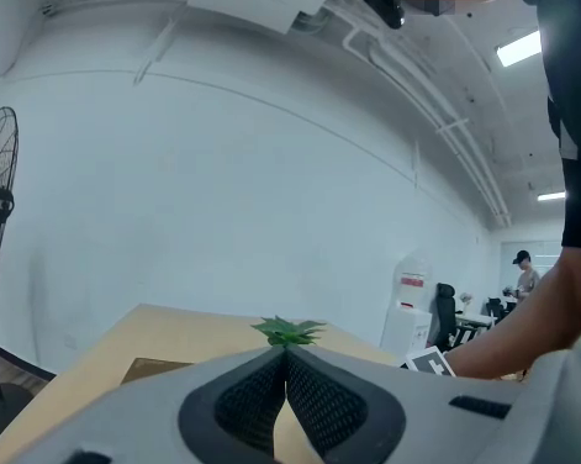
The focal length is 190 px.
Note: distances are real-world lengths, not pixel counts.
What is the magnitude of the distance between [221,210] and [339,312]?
1053 millimetres

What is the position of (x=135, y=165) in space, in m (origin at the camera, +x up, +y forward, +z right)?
(0.393, 0.829, -0.854)

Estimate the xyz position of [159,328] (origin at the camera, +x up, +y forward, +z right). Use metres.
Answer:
(-0.313, 0.479, -0.430)

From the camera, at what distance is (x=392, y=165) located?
170.1cm

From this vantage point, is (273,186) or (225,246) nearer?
(225,246)

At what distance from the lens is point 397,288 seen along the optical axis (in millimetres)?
1476

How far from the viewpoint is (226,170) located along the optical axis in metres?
1.044

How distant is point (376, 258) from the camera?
145.3 centimetres

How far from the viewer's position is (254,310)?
1.006 m

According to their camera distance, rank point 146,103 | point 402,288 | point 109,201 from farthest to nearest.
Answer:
1. point 402,288
2. point 146,103
3. point 109,201

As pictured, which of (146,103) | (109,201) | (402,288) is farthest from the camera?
(402,288)

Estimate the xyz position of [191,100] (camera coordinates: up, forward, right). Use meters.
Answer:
(0.869, 0.997, -0.615)

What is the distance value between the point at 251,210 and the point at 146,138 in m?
0.768

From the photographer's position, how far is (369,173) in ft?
5.033

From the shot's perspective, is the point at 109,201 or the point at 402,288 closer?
the point at 109,201

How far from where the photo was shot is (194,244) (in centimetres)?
92.5

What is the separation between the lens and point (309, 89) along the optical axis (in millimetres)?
1402

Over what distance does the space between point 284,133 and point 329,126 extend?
441mm

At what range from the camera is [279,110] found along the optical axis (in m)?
1.251

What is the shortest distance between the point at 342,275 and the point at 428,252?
1289 millimetres

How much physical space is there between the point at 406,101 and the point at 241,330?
3.154 meters

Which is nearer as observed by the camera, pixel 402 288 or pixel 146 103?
pixel 146 103

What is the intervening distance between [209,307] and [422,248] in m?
2.056
